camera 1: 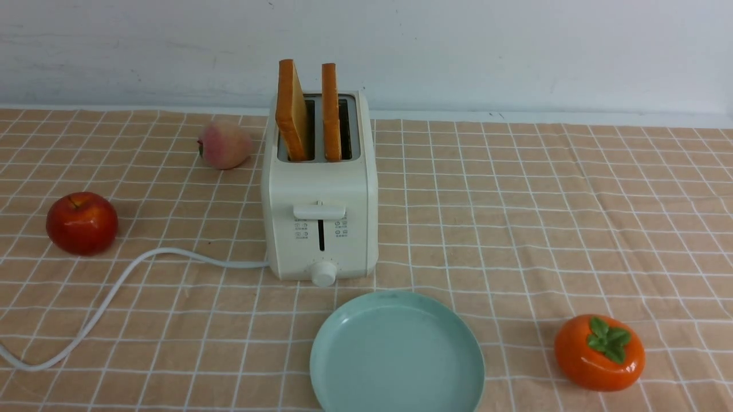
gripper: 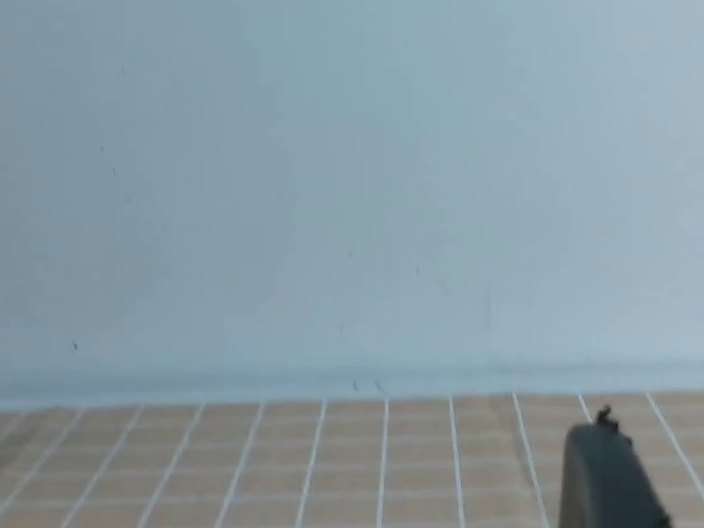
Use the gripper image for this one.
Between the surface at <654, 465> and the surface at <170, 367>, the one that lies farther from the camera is the surface at <170, 367>.
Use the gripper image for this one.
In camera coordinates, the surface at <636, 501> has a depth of nine centimetres.
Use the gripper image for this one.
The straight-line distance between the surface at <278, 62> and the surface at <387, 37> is eight centimetres.
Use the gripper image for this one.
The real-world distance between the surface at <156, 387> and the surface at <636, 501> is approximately sixty-nine centimetres.
